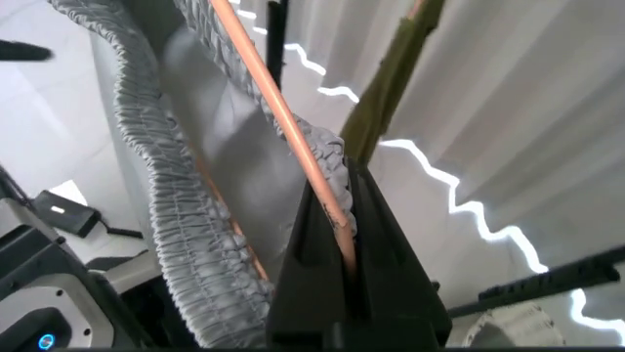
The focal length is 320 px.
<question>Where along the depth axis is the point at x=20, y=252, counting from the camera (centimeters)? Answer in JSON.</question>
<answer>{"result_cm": 39}</answer>
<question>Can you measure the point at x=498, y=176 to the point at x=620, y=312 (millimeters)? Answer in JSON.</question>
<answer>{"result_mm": 653}</answer>
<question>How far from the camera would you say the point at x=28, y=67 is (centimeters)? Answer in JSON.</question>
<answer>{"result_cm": 135}</answer>
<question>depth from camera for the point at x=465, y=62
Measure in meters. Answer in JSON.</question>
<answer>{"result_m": 1.06}</answer>
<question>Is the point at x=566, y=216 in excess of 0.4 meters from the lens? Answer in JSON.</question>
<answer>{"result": true}</answer>
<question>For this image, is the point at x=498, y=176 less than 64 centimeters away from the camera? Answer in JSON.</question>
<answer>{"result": false}</answer>
